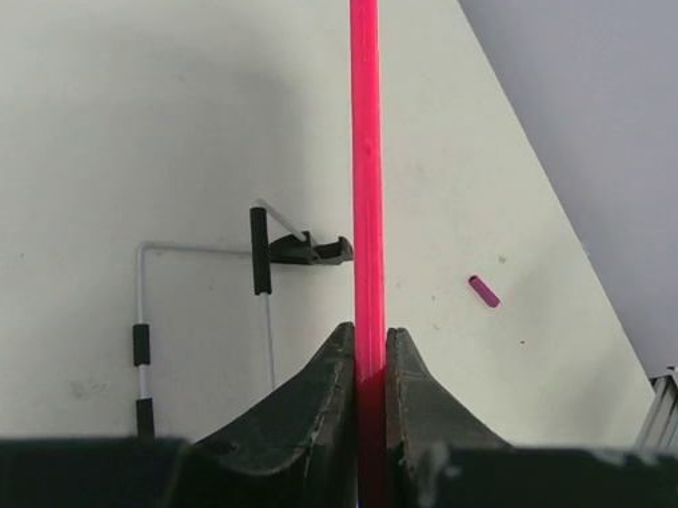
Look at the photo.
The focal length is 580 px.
As the crow flies, the surface at column 541, row 403 to the surface at column 322, row 276 is 12.3 inches.
Seen from the camera, the surface at column 587, row 436 lies at a depth of 26.2 inches.
The z-distance from the camera to the surface at column 103, row 56 is 17.1 inches.
In camera coordinates, the surface at column 491, row 290 has a depth of 24.8 inches.
The surface at column 487, row 132 is at a depth of 27.9 inches.
The distance between the lens and the surface at column 322, row 276 is 19.5 inches.
The distance separating the surface at column 466, row 112 and the surface at column 487, row 132 is roughly 1.6 inches.
